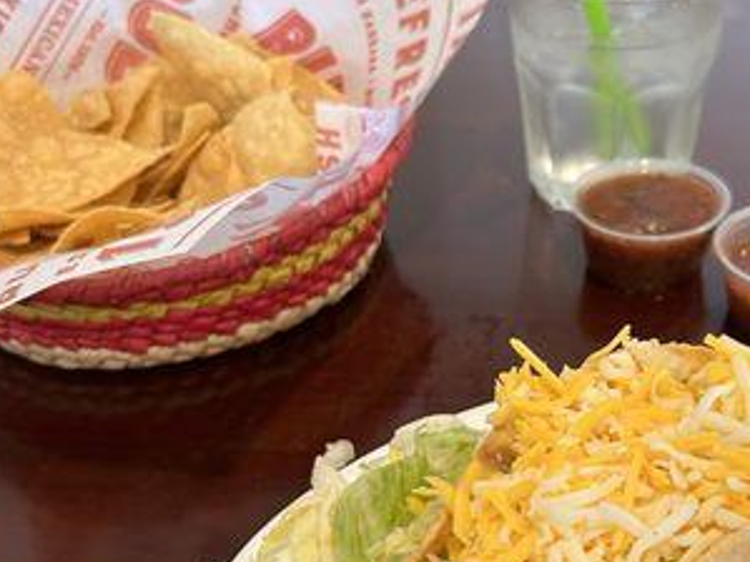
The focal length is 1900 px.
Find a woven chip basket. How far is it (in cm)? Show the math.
Position in the image: (209, 289)
Edges: (8, 349), (385, 224)
Apparent size = √((385 − 8)² + (349 − 224)²) = 397 px
True size ≈ 14.8 cm
Depth = focal length × true size / apparent size = 1900 × 14.8 / 397 = 70.8 cm
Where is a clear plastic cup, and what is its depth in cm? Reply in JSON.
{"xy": [620, 63], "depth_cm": 81.3}
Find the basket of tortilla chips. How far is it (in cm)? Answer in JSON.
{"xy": [149, 184], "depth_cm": 75.7}
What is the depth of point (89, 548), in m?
0.66
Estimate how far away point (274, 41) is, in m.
0.82
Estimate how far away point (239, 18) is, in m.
0.83
